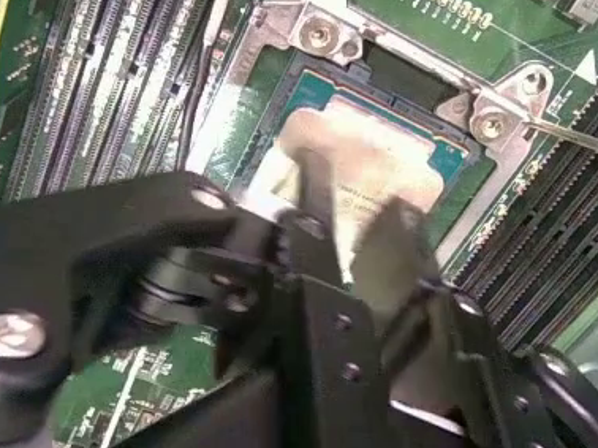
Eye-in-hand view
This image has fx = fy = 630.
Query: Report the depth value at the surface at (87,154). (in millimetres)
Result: 162 mm
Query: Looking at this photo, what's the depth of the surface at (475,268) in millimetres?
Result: 179 mm
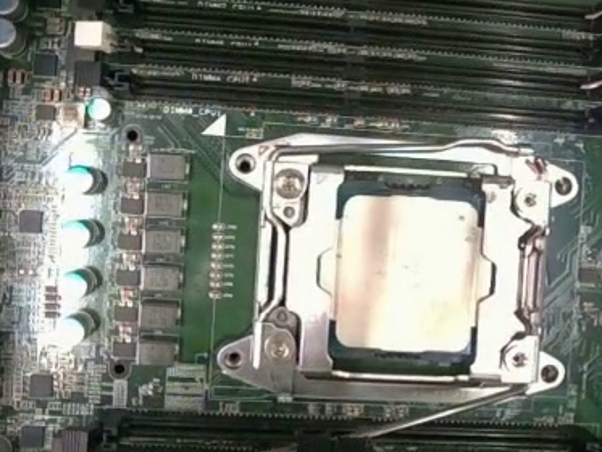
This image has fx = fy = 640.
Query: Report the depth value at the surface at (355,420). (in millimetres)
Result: 190 mm
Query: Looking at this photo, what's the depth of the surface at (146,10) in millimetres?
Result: 176 mm
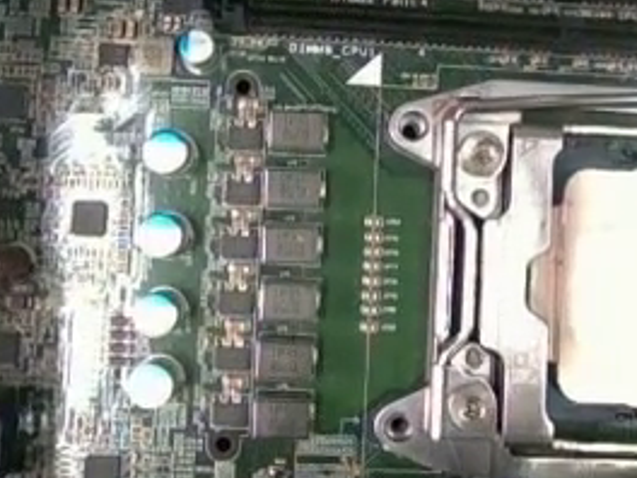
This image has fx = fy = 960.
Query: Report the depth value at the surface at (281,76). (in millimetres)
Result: 184 mm
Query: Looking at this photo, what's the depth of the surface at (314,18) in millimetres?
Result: 182 mm
